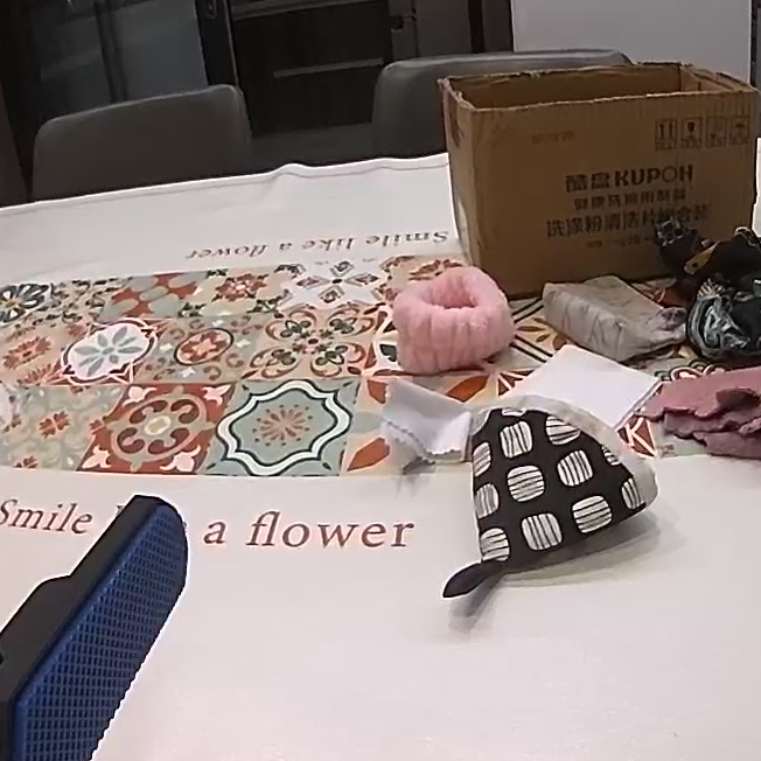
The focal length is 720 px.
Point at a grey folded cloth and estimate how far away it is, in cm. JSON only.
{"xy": [613, 316], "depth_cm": 46.9}
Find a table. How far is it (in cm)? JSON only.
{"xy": [490, 731], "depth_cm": 25.4}
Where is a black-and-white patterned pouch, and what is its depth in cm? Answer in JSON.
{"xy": [554, 480], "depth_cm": 33.2}
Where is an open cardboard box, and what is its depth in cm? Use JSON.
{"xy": [601, 170], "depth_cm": 52.0}
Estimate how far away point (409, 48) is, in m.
1.891
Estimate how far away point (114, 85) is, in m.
1.770
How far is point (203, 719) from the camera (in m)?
0.258
